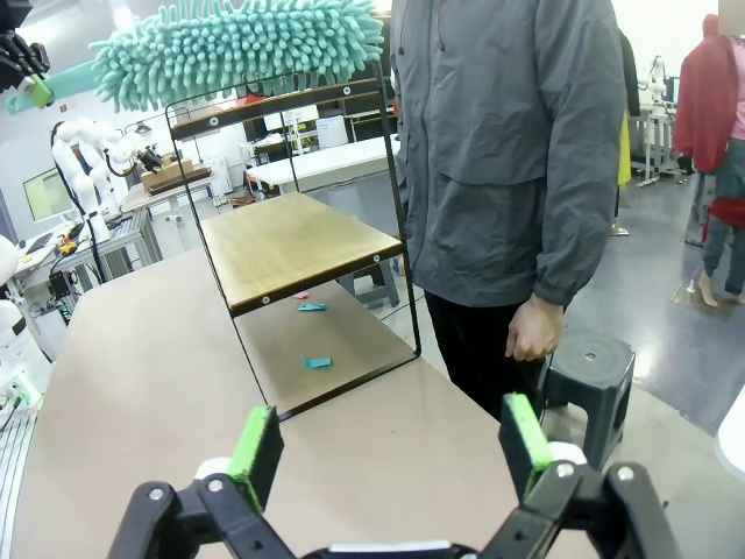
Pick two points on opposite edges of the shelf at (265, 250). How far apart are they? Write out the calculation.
Physical size ≈ 20.0 cm
Edges: (214, 270), (355, 218)
Apparent size = √((355 - 214)² + (270 - 218)²) = 150 px
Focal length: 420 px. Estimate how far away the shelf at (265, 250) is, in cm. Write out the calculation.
Distance from the camera = focal length × physical size / apparent size = 420 × 20.0 / 150 = 56.0 cm
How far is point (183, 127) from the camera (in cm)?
31.7
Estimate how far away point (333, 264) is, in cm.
44.5
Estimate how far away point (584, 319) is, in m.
1.709
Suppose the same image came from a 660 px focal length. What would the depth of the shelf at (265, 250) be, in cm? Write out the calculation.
Distance from the camera = focal length × physical size / apparent size = 660 × 20.0 / 150 = 88.0 cm
